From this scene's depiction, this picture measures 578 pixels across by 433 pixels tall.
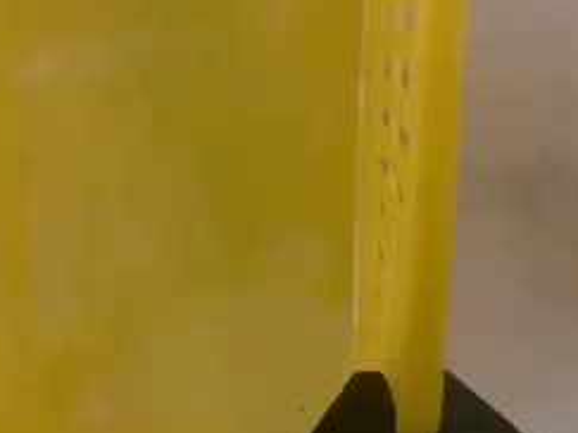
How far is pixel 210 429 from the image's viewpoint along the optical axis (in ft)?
0.491

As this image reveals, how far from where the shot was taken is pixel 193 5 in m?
0.135

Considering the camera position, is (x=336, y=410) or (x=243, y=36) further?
(x=243, y=36)

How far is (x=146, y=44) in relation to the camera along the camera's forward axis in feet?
0.453

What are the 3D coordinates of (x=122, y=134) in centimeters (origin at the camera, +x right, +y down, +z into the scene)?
(-3.0, -1.5, 14.2)

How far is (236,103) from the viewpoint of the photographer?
136 mm

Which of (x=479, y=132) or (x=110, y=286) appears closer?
(x=479, y=132)

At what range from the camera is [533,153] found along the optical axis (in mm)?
127

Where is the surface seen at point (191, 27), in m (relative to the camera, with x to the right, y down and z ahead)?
(-0.017, -0.032, 0.136)

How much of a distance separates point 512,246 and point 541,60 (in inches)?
1.23

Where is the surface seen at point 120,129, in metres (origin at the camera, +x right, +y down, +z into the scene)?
(-0.031, -0.016, 0.142)

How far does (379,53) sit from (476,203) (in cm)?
3.0

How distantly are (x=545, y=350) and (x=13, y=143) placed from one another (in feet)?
0.346

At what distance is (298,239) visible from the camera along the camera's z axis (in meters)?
0.138

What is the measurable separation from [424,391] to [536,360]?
0.064m

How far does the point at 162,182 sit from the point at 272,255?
0.024 m

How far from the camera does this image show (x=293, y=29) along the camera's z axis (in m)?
0.132

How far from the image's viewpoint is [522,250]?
0.131 metres

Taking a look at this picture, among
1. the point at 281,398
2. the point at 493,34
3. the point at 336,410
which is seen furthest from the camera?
the point at 281,398

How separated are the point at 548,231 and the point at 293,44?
54mm

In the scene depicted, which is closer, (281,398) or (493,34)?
(493,34)

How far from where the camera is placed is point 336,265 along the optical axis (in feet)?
0.452

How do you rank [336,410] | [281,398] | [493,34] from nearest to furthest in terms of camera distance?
[336,410] < [493,34] < [281,398]
